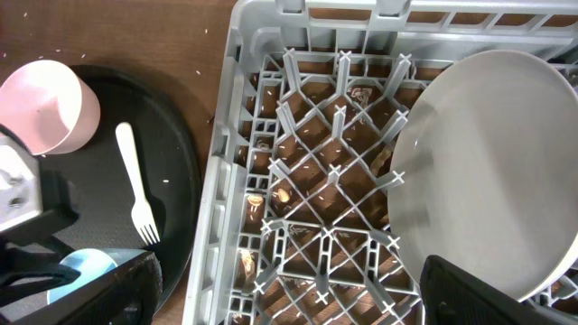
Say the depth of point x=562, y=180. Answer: 15.7 cm.
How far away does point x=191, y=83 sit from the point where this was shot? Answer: 39.0 cm.
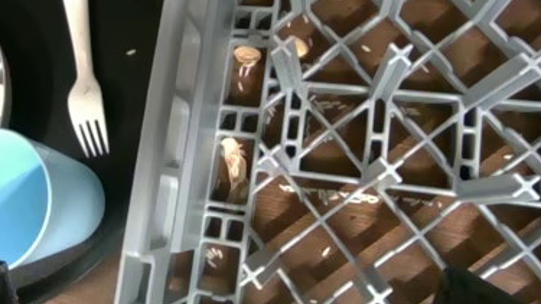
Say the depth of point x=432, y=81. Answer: 29.4 cm.
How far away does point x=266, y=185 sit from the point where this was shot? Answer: 29.9 cm.
